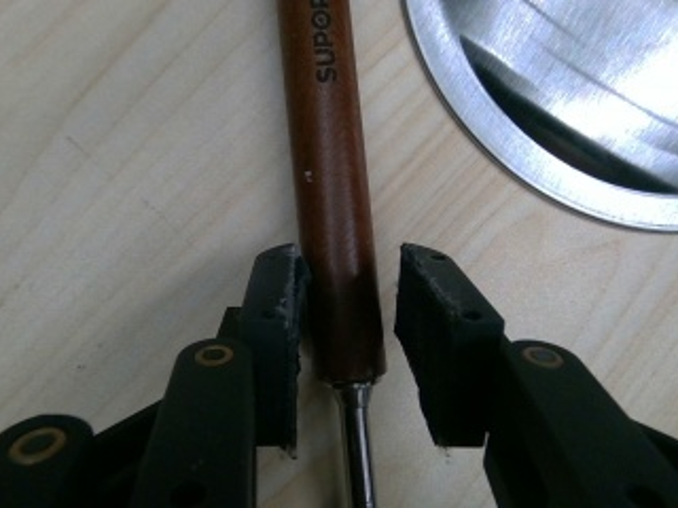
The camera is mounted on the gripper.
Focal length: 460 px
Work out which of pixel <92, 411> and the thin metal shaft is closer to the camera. The thin metal shaft
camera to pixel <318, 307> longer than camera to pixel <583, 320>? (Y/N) N
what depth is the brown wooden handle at 3.6 inches
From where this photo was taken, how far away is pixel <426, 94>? 5.0 inches
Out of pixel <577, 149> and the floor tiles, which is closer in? The camera can't see the floor tiles from here.
